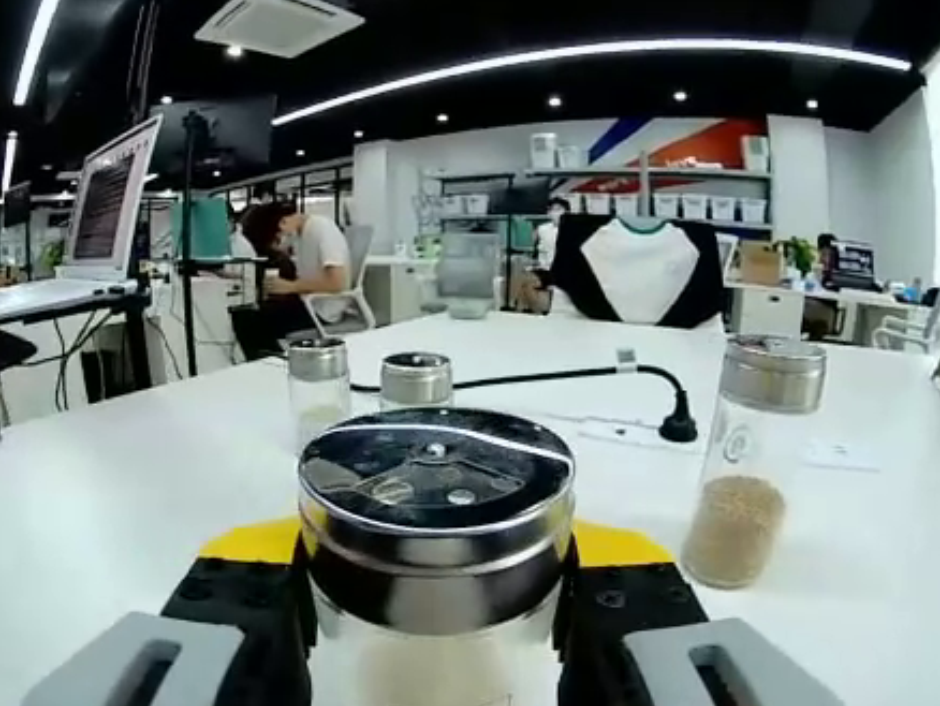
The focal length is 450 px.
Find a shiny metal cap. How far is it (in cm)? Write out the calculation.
Location: (318, 359)
Edges: (288, 359), (346, 359)
Span in the image = 346 − 288 = 58 px
Actual span ≈ 4.2 cm
Depth = focal length × actual span ÷ span in the image = 450 × 4.2 ÷ 58 = 32.6 cm
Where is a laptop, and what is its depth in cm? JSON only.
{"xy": [93, 273], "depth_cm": 54.6}
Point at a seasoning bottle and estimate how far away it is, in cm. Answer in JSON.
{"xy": [771, 374], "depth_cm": 15.1}
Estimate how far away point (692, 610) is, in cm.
5.8
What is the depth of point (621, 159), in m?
4.61
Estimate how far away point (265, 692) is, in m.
0.05
